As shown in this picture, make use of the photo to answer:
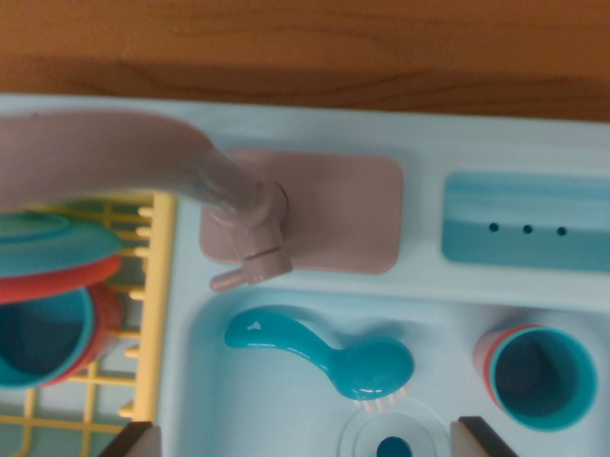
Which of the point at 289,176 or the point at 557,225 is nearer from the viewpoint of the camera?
the point at 289,176

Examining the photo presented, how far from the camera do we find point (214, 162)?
0.15 meters

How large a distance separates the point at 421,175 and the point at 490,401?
13.0cm

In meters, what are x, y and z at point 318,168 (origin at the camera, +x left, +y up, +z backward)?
(-0.004, 0.028, -0.242)

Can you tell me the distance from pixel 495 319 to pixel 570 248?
2.01 inches

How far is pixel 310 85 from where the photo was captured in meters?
0.36

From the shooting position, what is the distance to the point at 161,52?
0.38 meters

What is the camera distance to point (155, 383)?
252 mm

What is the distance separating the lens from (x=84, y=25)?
15.01 inches

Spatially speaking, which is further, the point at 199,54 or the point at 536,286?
the point at 199,54

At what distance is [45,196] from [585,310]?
0.22 m

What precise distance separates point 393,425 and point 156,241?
156 mm

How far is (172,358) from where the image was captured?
10.06 inches

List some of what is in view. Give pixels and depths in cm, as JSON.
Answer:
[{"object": "pink faucet", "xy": [244, 224], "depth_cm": 20.0}, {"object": "pale blue toy sink", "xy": [239, 401], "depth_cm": 31.2}]

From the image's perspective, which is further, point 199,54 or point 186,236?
point 199,54

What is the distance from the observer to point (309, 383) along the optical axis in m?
0.31

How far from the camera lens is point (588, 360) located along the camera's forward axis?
0.24 meters

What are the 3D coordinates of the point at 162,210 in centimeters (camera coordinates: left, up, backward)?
(6.3, 1.1, -25.3)
